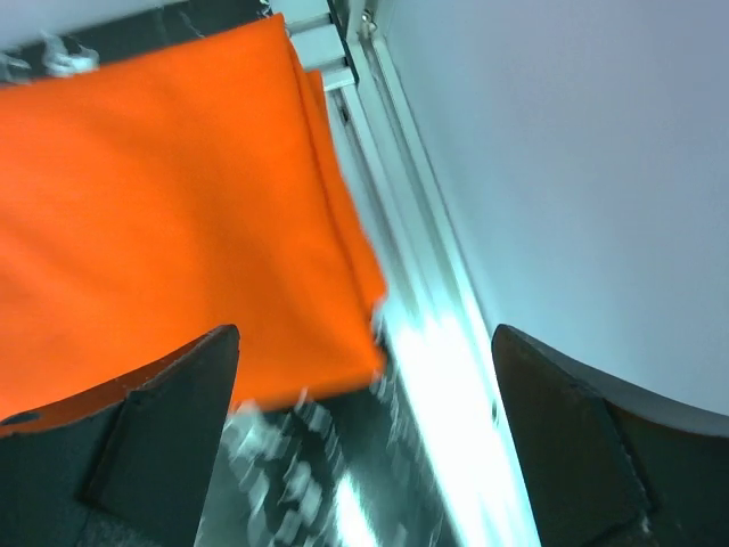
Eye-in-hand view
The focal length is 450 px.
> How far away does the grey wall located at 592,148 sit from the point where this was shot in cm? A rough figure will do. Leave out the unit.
14
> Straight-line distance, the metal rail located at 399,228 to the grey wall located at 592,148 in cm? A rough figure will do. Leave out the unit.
14
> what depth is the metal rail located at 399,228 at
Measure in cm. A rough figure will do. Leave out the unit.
27
